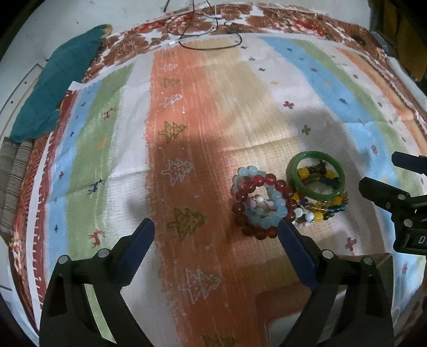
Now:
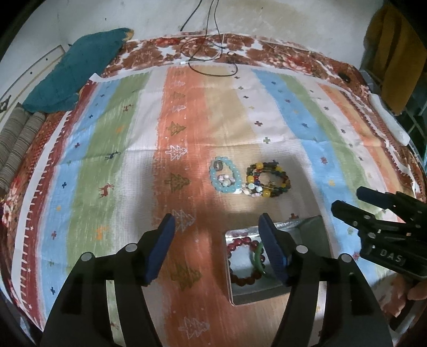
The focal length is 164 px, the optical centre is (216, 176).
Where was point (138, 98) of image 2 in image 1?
[120, 98]
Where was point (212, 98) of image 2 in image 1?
[217, 77]
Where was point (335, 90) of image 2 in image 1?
[354, 54]
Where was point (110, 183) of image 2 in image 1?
[99, 228]
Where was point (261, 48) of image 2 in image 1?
[262, 14]
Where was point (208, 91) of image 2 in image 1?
[210, 70]
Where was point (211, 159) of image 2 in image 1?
[233, 174]
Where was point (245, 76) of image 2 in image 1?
[253, 45]
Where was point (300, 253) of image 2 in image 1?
on the gripper
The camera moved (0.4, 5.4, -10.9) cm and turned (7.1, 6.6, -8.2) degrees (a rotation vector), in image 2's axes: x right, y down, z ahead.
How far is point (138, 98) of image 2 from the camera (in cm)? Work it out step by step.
In image 1: (120, 98)
Lens distortion: too large to triangulate
Estimated depth ~ 38.6 cm
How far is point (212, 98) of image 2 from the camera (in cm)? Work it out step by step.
In image 1: (217, 77)
Lens distortion: too large to triangulate
Estimated depth ~ 40.2 cm
